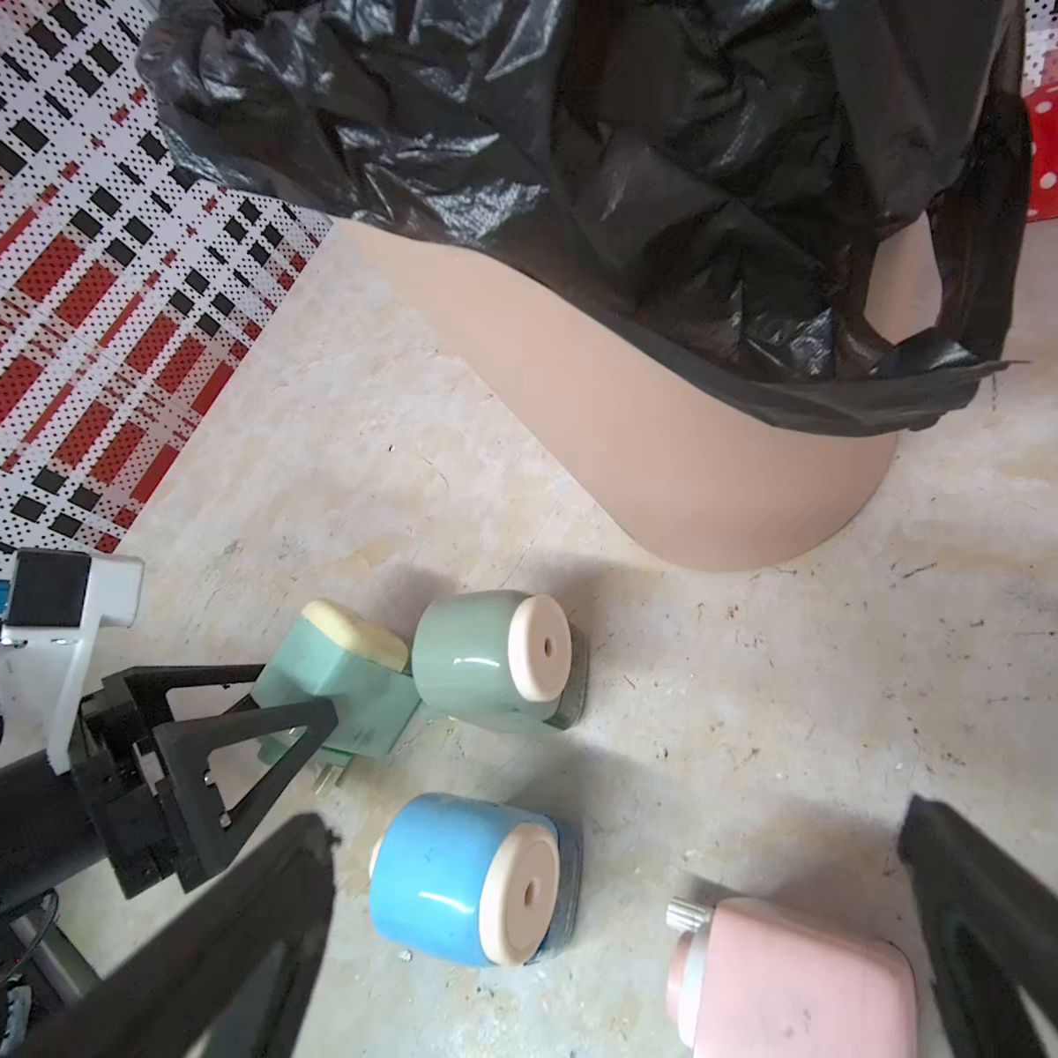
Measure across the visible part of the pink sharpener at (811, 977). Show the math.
Actual size ≈ 8.0 cm
Opposite edges: (667, 977), (912, 977)
Size in pixels = 912 − 667 = 245 px
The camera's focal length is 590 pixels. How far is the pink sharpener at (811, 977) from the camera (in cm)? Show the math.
Distance from the camera = focal length × actual size ÷ size in pixels = 590 × 8.0 ÷ 245 = 19.3 cm
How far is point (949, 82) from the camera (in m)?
0.122
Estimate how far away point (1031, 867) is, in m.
0.241
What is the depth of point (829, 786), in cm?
28.1
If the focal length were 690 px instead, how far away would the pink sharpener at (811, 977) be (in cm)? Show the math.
Distance from the camera = focal length × actual size ÷ size in pixels = 690 × 8.0 ÷ 245 = 22.5 cm
